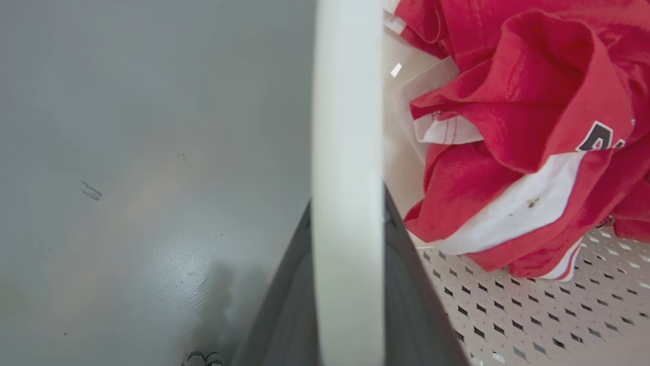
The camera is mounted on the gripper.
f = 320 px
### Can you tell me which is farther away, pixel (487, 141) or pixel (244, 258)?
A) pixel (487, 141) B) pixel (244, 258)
B) pixel (244, 258)

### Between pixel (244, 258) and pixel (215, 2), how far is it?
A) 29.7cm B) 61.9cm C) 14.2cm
A) 29.7cm

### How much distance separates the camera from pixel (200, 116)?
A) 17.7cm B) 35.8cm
B) 35.8cm

